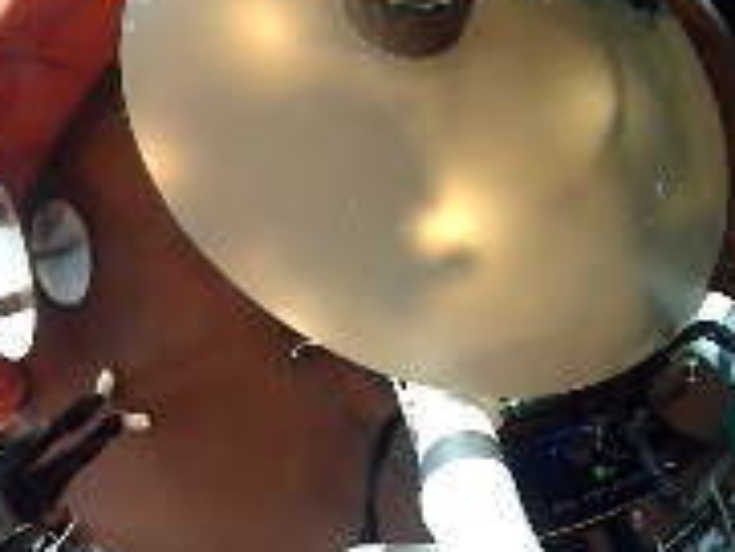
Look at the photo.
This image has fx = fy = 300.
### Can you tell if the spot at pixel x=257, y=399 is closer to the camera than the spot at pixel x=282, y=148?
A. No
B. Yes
A.

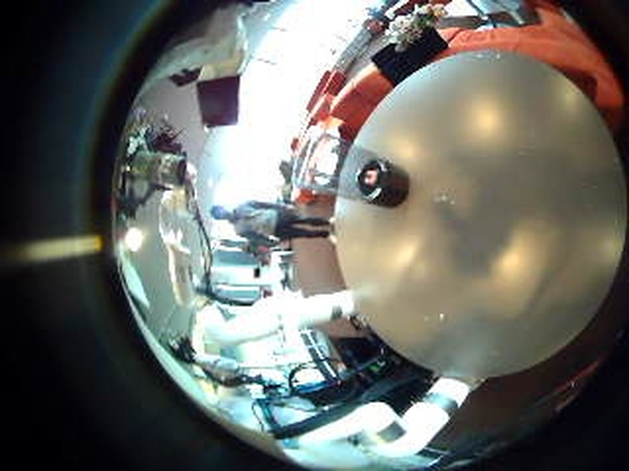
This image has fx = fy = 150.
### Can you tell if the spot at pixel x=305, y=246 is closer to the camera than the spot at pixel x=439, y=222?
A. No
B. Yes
A.

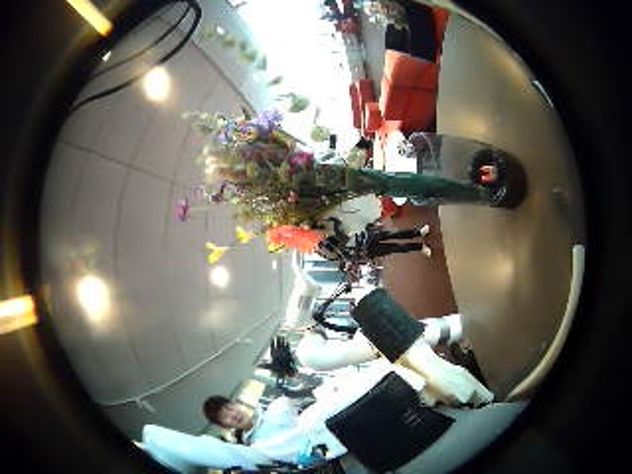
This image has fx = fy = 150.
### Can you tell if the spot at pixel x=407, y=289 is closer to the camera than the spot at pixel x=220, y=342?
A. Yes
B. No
B.

